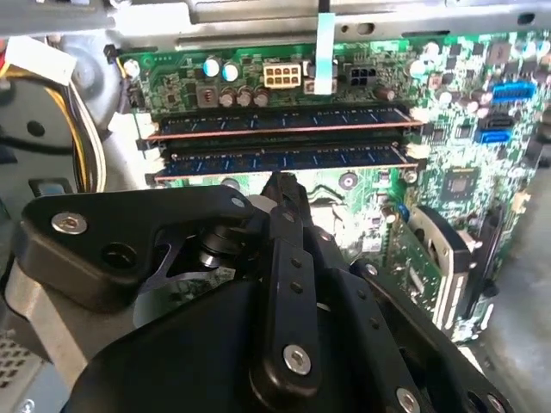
Question: Find the green motherboard. Give the pixel, then the depth in inches.
Answer: (466, 113), 7.7 inches

Question: distance from camera to the spot at pixel (468, 40)? Reply in plain English.
Answer: Looks like 7.0 inches.

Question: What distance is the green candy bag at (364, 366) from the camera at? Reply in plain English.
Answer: There isn't a green candy bag in this view.

